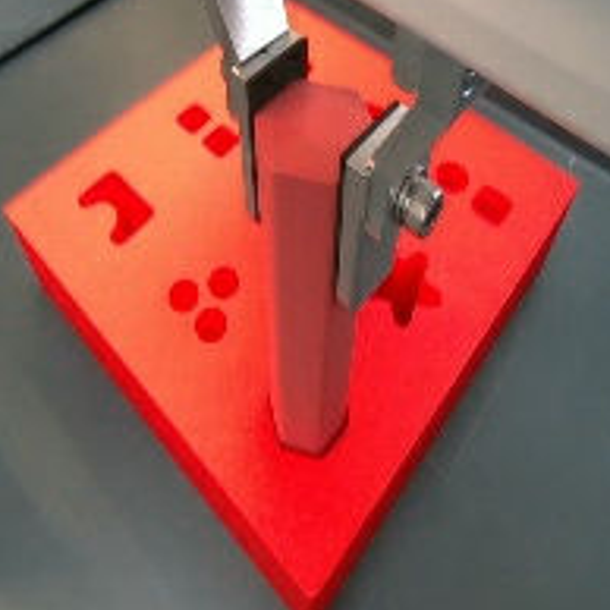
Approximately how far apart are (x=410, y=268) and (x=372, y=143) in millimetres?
143

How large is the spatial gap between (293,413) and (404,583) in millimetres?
93

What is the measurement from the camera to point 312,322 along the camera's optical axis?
0.496 feet

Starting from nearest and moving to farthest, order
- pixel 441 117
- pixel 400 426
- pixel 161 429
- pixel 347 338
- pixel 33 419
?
pixel 441 117
pixel 347 338
pixel 400 426
pixel 161 429
pixel 33 419

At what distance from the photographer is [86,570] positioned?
0.225 meters

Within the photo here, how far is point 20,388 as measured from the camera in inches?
10.62

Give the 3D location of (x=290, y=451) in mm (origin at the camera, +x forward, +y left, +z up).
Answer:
(202, 6, -46)

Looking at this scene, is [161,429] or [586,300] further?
[586,300]

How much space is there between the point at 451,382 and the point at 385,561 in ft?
0.235

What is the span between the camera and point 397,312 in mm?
275

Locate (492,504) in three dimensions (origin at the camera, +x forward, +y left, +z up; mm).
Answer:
(243, -93, -75)

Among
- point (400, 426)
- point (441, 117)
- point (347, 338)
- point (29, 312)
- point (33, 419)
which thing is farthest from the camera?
point (29, 312)

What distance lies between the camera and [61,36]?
1.427ft

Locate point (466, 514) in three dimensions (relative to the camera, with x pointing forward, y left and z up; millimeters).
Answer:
(241, -80, -78)

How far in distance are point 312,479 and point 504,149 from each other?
0.192 m

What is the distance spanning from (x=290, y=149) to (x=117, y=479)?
0.181 meters

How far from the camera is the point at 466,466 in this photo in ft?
0.829

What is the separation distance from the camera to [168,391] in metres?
0.214

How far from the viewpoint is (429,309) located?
23.8 cm

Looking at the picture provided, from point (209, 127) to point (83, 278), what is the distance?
0.105m

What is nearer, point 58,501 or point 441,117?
point 441,117

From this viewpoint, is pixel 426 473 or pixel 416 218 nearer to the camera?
pixel 416 218

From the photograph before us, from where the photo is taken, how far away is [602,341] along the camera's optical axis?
29.1cm
